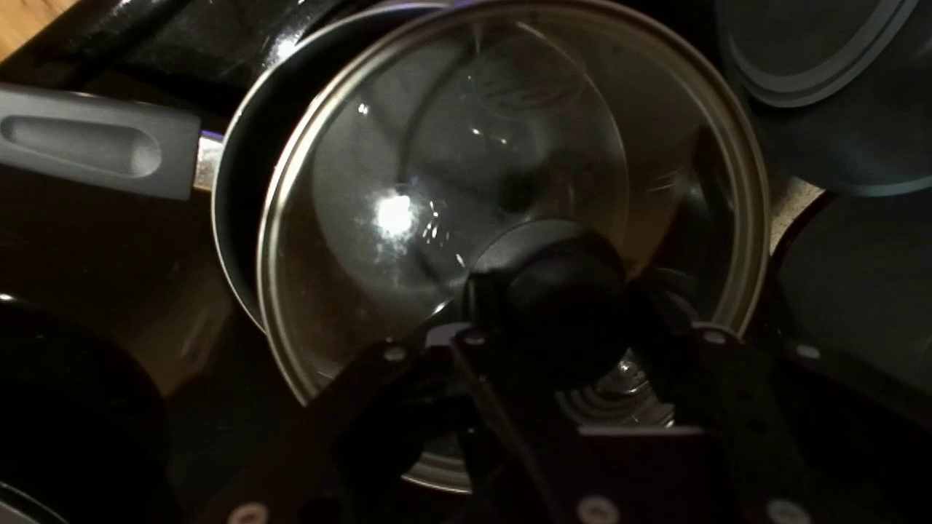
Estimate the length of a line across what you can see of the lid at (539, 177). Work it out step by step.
True size: about 17.4 cm
Endpoints: (264, 221), (755, 143)
Apparent size = sqrt((755 - 264)^2 + (221 - 143)^2) = 497 px
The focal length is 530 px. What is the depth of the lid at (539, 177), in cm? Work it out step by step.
Depth = focal length * true size / apparent size = 530 * 17.4 / 497 = 18.6 cm
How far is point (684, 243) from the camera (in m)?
0.211
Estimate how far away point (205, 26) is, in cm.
28.0
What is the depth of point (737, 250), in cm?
20.2
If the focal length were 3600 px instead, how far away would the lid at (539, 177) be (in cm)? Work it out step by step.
Depth = focal length * true size / apparent size = 3600 * 17.4 / 497 = 126.0 cm
